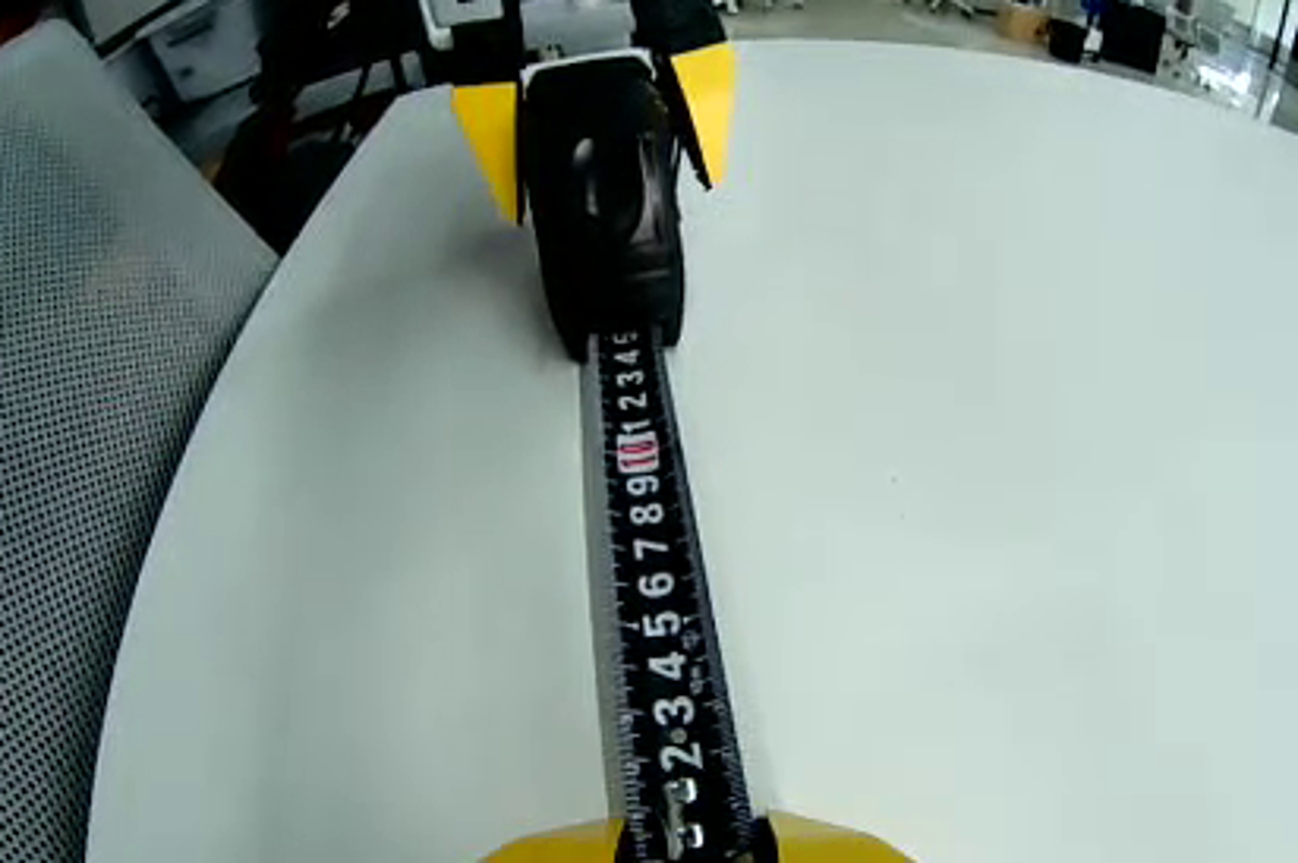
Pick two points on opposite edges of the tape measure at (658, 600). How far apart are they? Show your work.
Real size: about 2.5 cm
Edge pixels: (596, 613), (707, 591)
Size in the image = sqrt((707 - 596)^2 + (613 - 591)^2) = 113 px
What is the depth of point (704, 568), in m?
0.151
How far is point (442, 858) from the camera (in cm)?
12.4
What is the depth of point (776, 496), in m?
0.176
